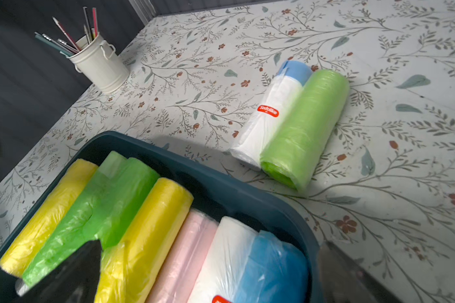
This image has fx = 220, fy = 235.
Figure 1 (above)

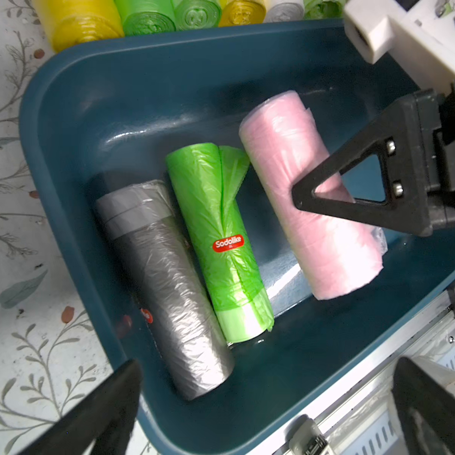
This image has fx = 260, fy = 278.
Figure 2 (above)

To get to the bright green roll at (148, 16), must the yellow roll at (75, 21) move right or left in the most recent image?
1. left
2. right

2. right

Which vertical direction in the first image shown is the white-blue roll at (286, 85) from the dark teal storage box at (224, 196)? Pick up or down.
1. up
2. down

1. up

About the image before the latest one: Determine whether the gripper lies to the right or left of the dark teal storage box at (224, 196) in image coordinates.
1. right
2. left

2. left

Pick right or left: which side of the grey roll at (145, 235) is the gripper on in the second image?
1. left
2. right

2. right

